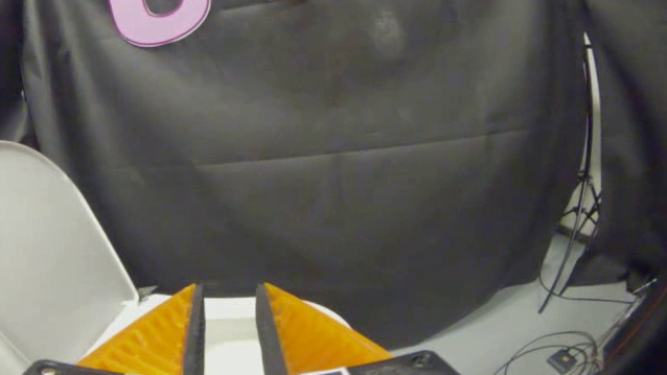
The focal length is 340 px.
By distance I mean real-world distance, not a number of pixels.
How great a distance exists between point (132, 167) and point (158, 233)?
0.186 m

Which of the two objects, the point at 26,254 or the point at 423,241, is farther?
the point at 423,241

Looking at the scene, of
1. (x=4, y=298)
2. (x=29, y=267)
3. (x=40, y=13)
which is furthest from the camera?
(x=40, y=13)

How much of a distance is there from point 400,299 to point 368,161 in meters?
0.394

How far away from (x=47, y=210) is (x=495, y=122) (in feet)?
2.961

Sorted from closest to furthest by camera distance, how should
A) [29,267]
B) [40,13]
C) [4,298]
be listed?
1. [4,298]
2. [29,267]
3. [40,13]

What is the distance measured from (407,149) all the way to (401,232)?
199 millimetres

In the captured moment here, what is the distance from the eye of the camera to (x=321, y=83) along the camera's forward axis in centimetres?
62.2

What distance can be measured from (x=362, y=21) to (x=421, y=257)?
1.914ft

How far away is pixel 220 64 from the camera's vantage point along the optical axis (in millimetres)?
599

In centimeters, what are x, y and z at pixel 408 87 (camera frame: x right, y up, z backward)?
(15.8, 21.7, -63.3)

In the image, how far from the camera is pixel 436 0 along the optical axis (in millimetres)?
589

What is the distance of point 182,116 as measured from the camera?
2.038 feet

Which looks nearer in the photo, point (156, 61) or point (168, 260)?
point (156, 61)

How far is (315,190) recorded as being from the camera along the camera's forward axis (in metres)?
0.678

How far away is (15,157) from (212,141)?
392mm

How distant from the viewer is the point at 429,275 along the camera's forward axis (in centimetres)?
75.2

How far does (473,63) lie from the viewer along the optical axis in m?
0.628

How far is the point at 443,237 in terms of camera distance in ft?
2.378

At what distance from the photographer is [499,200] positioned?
0.713 meters

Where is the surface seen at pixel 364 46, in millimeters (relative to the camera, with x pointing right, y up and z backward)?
(75, 308, -608)

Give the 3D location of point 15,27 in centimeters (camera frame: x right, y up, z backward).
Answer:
(-80.0, 46.0, -47.3)

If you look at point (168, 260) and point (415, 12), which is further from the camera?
point (168, 260)
